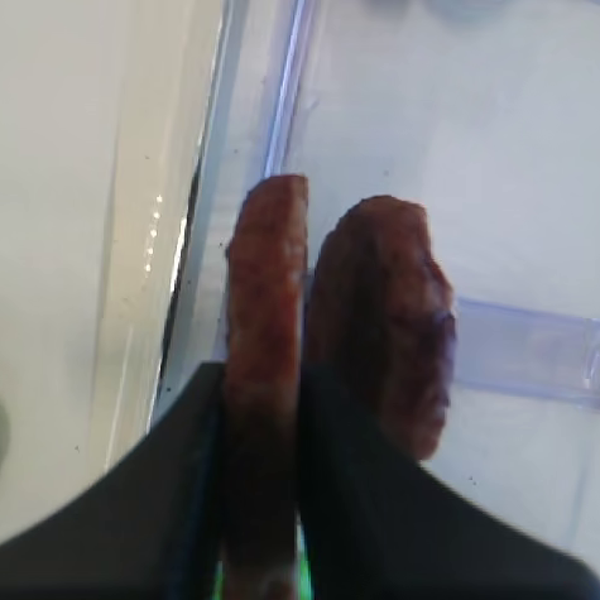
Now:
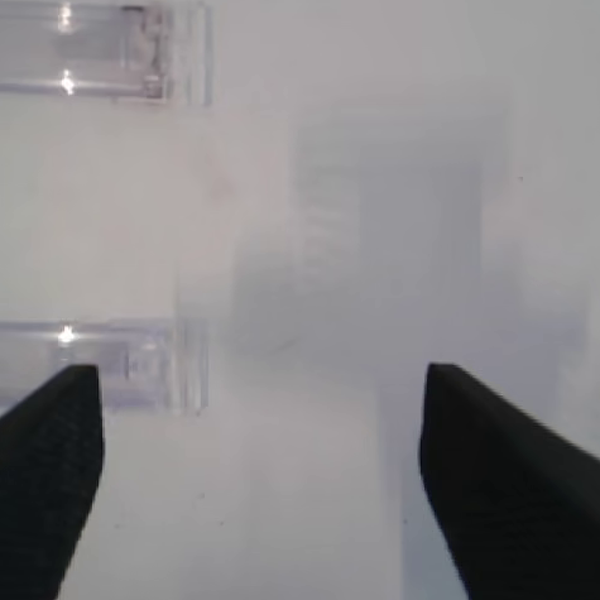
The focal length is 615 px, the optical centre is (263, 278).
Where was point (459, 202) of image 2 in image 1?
out of view
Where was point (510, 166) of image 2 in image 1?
out of view
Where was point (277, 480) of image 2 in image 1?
out of view
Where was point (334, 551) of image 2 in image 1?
out of view
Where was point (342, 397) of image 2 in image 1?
out of view
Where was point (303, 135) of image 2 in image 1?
out of view
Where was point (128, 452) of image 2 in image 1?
out of view
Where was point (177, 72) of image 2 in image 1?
out of view
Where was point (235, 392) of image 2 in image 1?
out of view
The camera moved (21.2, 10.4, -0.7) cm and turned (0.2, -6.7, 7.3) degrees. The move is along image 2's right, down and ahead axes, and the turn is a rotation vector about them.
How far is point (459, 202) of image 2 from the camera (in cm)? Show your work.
Same point in image 1: out of view, so can't triangulate
Depth by eye: about 25.0 cm
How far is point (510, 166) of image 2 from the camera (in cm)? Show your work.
Same point in image 1: out of view, so can't triangulate
Depth by eye: about 25.0 cm
